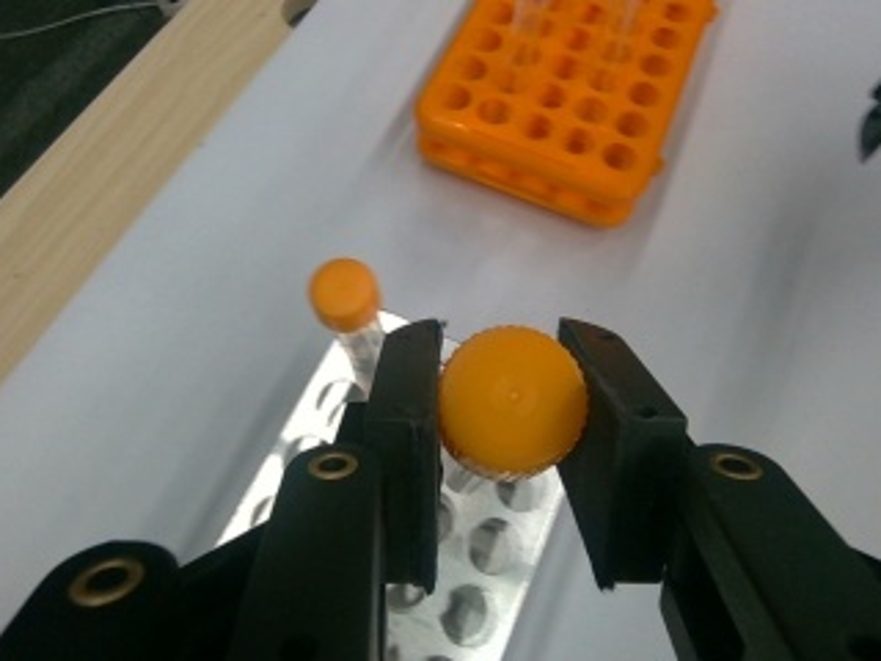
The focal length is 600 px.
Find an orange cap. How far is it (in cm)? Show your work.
Location: (513, 397)
Edges: (513, 329), (513, 477)
Size in pixels = 477 − 329 = 148 px
Actual size ≈ 2.1 cm
Depth = focal length × actual size / size in pixels = 600 × 2.1 / 148 = 8.5 cm
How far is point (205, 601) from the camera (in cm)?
6.4
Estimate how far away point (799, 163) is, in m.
0.358
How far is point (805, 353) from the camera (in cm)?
31.3
